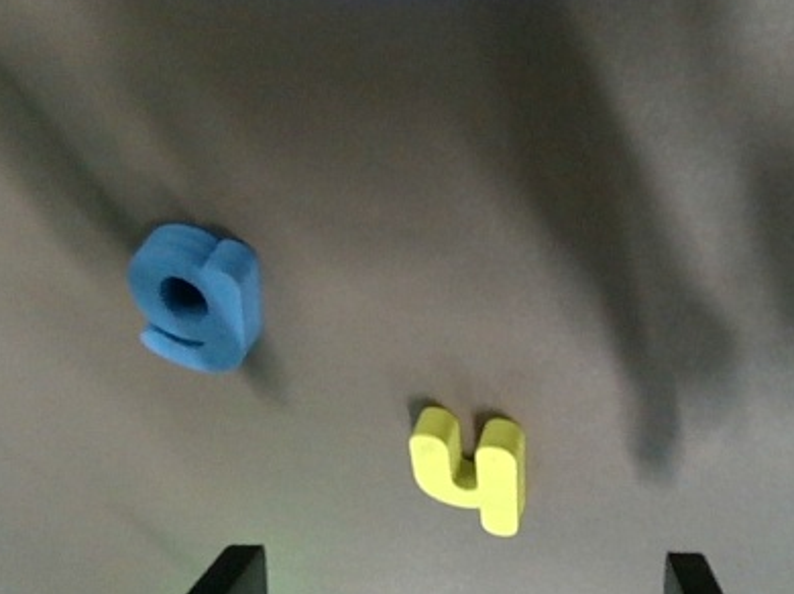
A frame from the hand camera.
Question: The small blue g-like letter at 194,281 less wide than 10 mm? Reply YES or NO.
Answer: NO

